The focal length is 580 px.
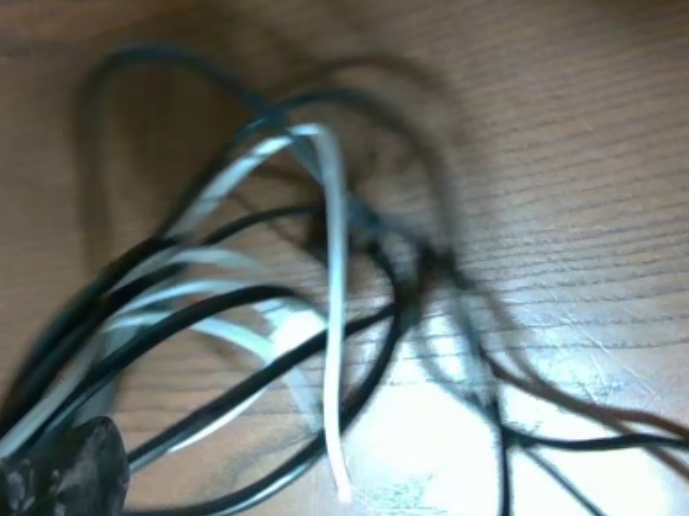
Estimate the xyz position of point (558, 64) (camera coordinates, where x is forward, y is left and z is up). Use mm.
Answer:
(198, -76, 68)

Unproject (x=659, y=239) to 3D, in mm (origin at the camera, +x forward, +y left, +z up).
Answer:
(200, -115, 7)

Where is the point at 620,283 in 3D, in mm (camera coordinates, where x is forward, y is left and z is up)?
(207, -103, -10)

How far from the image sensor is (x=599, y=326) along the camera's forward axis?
0.698ft

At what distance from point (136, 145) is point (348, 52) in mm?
100

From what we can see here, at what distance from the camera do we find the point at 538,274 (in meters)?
0.215

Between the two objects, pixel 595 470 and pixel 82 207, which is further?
pixel 82 207

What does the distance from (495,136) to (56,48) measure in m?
0.188

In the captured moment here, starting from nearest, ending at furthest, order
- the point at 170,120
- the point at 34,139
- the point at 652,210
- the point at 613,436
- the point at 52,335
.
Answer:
1. the point at 652,210
2. the point at 613,436
3. the point at 170,120
4. the point at 34,139
5. the point at 52,335

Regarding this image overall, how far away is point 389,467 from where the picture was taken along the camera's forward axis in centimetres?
25.3

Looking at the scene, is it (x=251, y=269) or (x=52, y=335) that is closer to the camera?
(x=251, y=269)

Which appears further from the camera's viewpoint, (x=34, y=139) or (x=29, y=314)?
(x=29, y=314)

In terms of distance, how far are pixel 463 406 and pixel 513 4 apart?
15.6cm

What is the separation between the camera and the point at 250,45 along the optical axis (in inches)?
9.04

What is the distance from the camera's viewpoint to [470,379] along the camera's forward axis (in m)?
0.233

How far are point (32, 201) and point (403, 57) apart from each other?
181 mm

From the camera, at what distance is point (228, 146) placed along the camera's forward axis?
0.242 m

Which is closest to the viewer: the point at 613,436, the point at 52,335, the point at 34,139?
the point at 613,436

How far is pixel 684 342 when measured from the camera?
20.5 cm

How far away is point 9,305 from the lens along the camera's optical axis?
0.294m

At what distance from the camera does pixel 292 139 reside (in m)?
0.233

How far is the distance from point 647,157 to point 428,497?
0.167 meters

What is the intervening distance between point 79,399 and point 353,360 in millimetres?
138
